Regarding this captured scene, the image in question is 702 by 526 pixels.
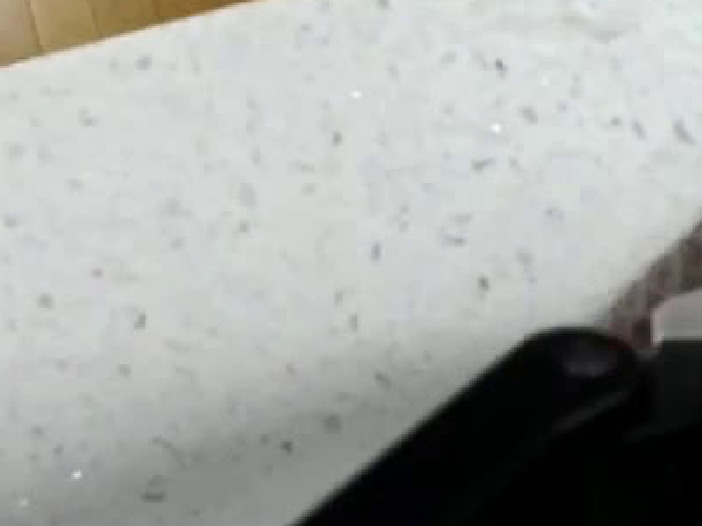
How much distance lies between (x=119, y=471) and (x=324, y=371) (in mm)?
38

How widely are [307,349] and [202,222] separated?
25 mm

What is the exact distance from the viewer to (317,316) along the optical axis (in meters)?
0.200

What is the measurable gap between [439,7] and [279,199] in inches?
1.50

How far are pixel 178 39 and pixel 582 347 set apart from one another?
10.2 centimetres

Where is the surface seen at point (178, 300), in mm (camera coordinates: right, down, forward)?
(-25, 5, 208)

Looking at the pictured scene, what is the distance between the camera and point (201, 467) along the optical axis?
21.1 centimetres

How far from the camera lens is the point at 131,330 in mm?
211

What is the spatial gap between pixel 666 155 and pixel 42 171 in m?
0.097

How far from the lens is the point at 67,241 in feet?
0.699

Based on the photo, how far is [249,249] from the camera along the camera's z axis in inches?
7.96

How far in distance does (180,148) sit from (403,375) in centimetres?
4.8

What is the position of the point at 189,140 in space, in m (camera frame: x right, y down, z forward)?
(-0.024, -0.019, 0.203)

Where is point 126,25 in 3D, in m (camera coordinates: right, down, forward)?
(-0.194, -0.213, 1.186)

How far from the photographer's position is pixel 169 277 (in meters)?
0.208

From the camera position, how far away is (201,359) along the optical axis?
20.8 cm

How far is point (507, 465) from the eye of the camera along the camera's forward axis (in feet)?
0.350

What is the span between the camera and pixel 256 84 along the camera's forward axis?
0.198 metres
